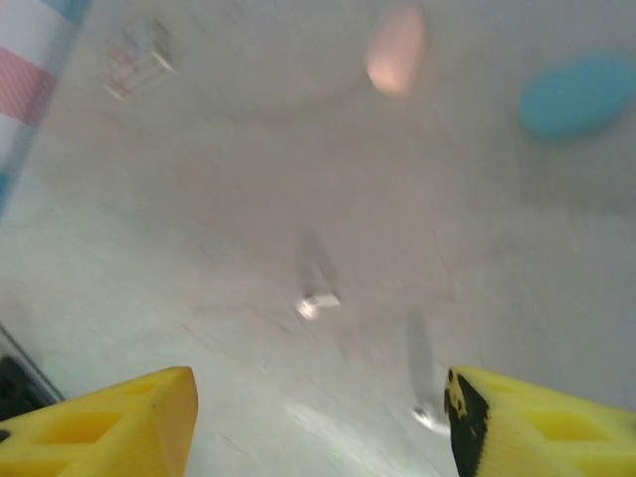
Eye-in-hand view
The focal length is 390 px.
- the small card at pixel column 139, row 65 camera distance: 44.4 cm
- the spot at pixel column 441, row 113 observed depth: 29.0 cm
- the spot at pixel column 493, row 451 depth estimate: 6.8 cm
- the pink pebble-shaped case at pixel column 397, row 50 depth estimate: 27.4 cm
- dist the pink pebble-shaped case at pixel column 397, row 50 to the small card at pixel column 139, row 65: 31.7 cm
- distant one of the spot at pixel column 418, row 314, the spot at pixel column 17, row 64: the spot at pixel column 17, row 64
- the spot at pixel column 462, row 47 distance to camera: 29.1 cm
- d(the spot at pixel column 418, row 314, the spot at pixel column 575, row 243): 10.6 cm
